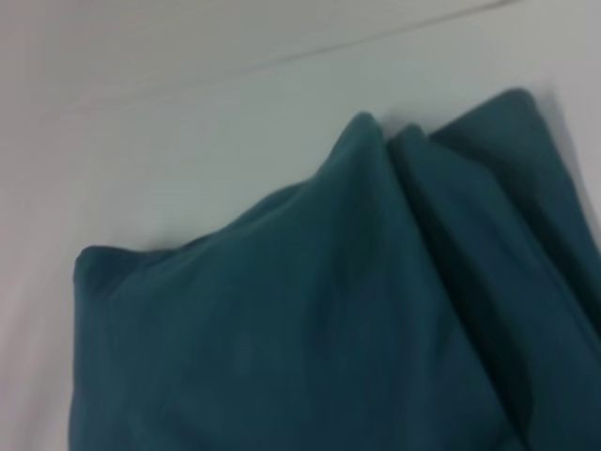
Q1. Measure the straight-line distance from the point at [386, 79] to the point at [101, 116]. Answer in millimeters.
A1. ~276 millimeters

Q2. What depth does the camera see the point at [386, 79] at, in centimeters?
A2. ~33.1 centimeters

